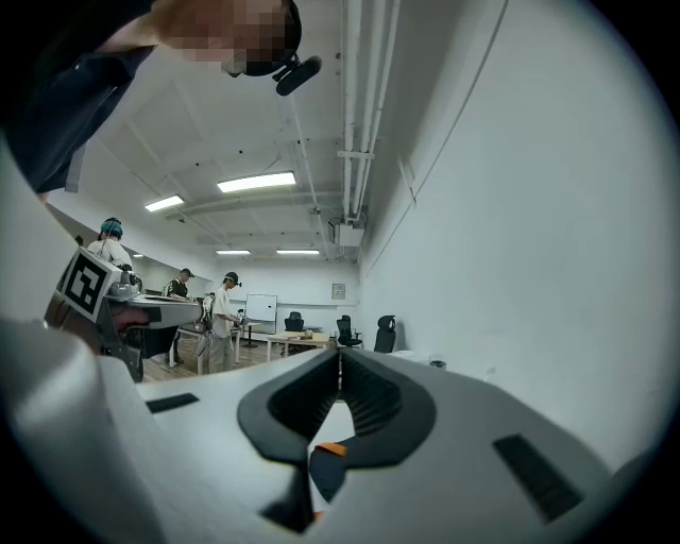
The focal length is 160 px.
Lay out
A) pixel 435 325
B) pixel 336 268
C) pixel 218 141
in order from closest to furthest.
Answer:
1. pixel 435 325
2. pixel 218 141
3. pixel 336 268

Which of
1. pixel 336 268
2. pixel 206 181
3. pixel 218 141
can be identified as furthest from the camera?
pixel 336 268

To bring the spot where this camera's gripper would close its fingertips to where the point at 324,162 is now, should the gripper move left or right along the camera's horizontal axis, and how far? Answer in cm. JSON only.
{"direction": "left", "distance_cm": 22.8}

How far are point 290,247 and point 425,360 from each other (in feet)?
14.90

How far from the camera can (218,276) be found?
5.24m

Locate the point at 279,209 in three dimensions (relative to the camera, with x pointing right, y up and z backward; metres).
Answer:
(-1.381, 1.397, -3.529)

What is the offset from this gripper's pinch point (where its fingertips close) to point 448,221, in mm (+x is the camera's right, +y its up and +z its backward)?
(680, 339, -726)

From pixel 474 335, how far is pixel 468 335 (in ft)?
0.16

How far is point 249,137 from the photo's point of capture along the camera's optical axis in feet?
6.22

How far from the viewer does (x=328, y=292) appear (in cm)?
517.5

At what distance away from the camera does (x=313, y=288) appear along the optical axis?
5.19 meters

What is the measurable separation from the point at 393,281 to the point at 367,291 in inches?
76.88

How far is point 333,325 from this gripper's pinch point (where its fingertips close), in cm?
520.8

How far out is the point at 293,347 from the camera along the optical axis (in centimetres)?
430.9

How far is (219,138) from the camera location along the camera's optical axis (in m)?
1.80

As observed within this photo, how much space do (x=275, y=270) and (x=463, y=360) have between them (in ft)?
17.95

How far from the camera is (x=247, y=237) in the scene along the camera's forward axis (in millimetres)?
4681

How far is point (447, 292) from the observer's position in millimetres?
848

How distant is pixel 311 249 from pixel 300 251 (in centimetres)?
33.5

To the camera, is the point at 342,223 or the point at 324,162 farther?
the point at 342,223

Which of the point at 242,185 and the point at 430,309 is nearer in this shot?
the point at 430,309

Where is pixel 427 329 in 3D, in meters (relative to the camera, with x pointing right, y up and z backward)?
(0.668, -0.459, -1.054)

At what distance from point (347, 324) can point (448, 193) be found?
427.8 cm

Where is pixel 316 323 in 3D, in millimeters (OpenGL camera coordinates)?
(-720, -1796, -5005)

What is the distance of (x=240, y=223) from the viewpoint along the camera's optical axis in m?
4.01

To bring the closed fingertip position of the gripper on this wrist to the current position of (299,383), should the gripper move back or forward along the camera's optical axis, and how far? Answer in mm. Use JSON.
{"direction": "back", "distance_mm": 42}

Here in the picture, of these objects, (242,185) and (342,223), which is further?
(342,223)
